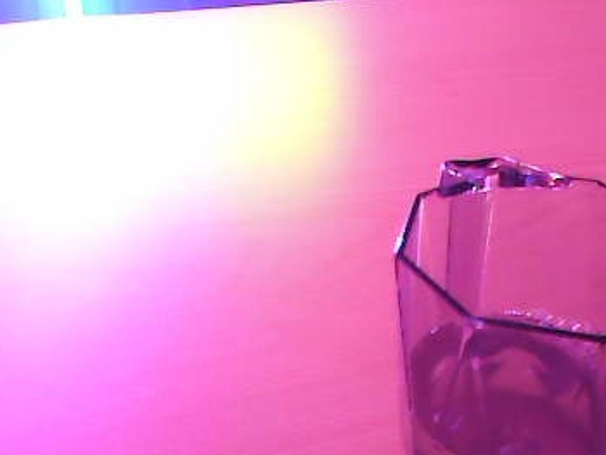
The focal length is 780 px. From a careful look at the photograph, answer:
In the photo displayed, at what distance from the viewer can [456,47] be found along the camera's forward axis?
0.62 meters

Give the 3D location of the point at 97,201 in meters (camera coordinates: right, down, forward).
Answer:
(-0.110, -0.014, 0.438)

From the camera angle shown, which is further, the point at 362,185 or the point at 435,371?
the point at 362,185

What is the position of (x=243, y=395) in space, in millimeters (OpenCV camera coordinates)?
(-23, 65, 311)

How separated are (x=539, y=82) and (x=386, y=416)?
34.5 cm

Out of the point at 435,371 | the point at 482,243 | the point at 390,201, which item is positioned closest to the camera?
the point at 435,371

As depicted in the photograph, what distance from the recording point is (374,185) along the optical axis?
0.44m

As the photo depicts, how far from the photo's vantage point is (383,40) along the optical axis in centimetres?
63.9

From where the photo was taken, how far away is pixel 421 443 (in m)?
0.23

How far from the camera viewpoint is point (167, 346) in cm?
33.7

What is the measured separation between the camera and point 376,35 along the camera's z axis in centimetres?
64.7

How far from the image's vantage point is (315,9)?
708 mm

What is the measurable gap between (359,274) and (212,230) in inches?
3.29

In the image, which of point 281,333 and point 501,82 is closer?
point 281,333

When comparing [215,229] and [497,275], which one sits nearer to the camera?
[497,275]

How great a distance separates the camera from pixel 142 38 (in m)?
0.65

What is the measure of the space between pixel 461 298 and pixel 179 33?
454mm

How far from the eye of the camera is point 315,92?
0.55 m

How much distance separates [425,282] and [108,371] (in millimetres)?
173

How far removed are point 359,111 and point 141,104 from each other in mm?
148

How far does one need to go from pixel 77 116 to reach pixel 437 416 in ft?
1.26

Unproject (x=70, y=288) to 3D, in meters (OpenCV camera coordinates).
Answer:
(-0.106, 0.027, 0.373)

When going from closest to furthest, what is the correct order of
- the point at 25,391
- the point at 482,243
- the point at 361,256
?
the point at 482,243 < the point at 25,391 < the point at 361,256
